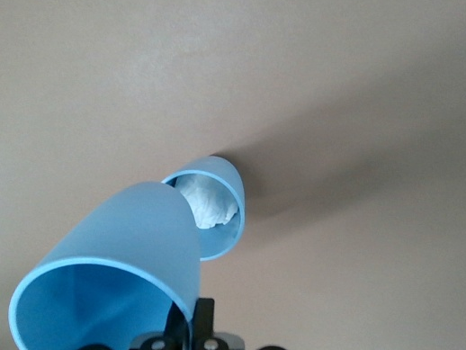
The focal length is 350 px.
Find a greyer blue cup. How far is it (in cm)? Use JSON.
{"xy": [106, 286], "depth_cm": 19.8}
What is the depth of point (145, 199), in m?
0.18
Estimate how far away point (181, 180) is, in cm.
32.8
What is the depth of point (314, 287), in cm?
40.1
